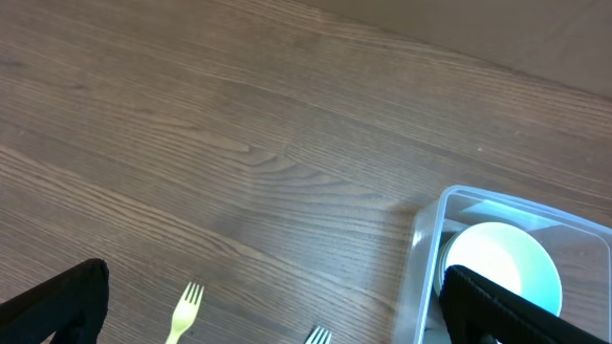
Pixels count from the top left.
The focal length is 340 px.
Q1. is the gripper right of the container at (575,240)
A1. Nope.

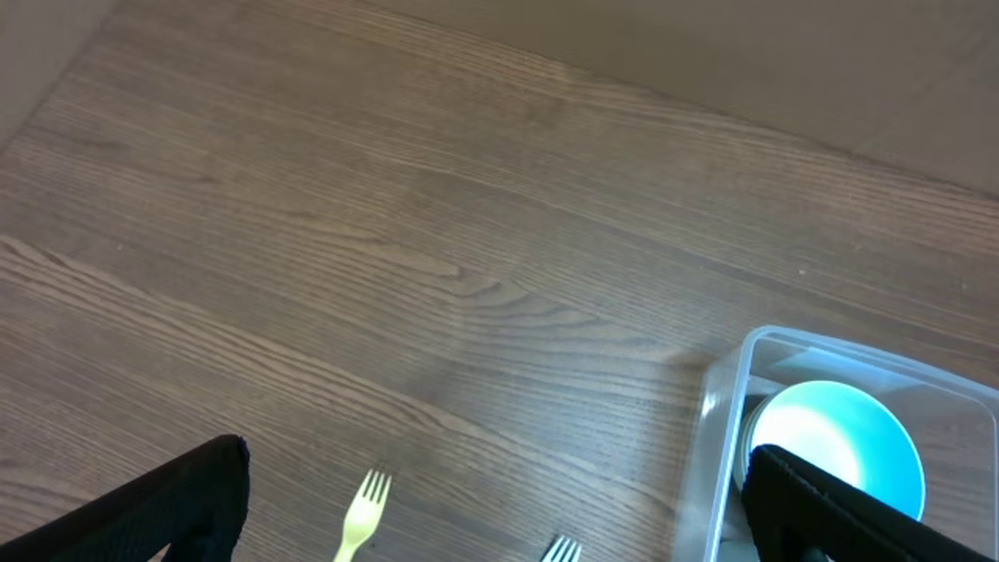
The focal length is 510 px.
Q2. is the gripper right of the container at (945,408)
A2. Nope.

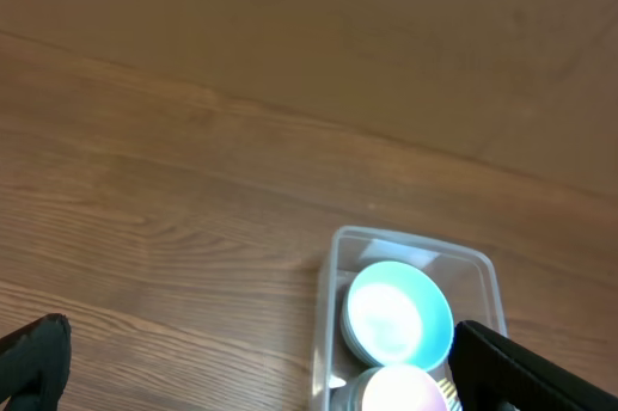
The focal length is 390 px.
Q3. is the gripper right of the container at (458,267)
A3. Nope.

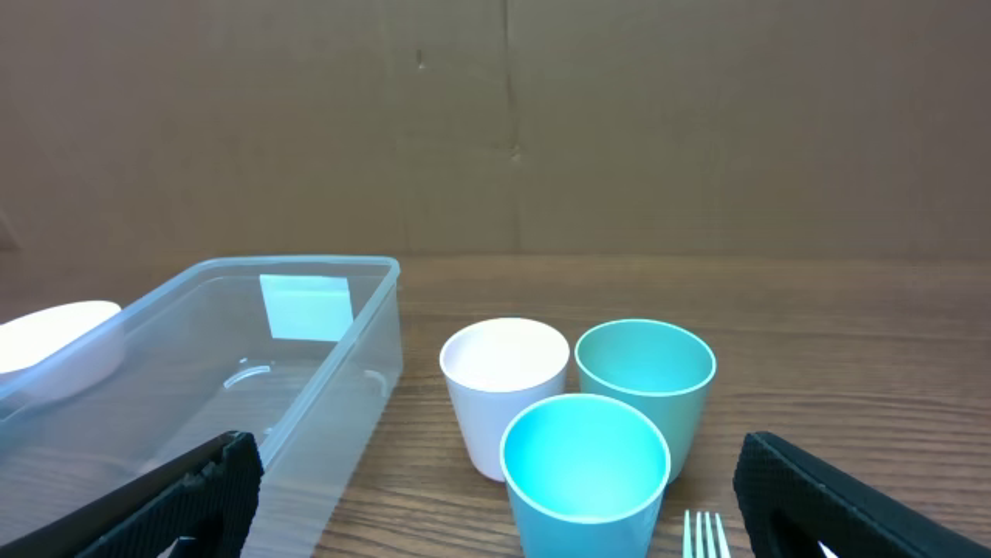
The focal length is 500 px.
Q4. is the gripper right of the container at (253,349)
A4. Yep.

